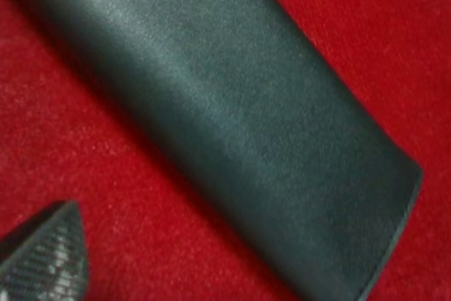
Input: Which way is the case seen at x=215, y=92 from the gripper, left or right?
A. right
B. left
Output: B
